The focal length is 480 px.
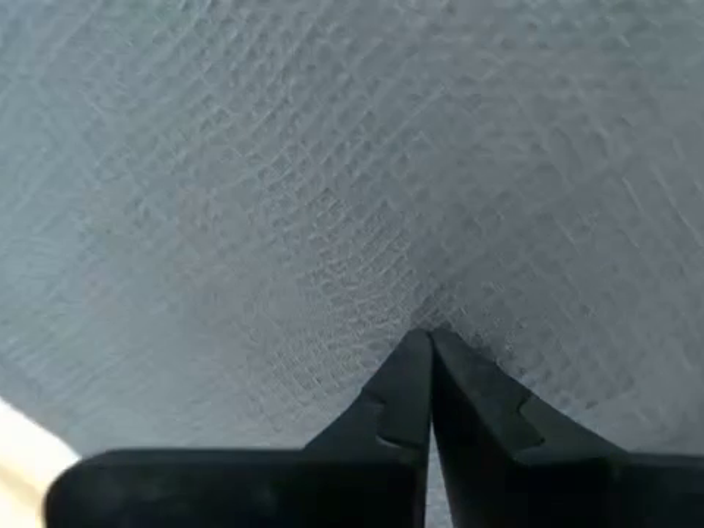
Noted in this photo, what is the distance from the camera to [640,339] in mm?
88

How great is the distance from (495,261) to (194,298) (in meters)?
0.072

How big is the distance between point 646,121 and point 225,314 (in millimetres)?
97

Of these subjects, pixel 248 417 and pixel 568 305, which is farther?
pixel 248 417

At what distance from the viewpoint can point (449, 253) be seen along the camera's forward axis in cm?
9.3

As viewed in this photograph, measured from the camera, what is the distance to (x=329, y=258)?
103mm

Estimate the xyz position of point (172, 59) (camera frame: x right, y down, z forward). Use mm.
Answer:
(-35, -40, 95)

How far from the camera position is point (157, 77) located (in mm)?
98

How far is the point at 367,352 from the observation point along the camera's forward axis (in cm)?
11.0

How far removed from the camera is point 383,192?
93 mm

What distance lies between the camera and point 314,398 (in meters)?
0.120

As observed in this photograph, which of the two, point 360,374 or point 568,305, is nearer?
point 568,305

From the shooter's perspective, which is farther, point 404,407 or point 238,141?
point 238,141

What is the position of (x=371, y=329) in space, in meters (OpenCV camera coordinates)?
(0.005, 0.015, 0.107)

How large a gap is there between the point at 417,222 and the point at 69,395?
12.2 cm

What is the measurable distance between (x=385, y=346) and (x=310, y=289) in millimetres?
21

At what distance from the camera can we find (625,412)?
3.75 inches
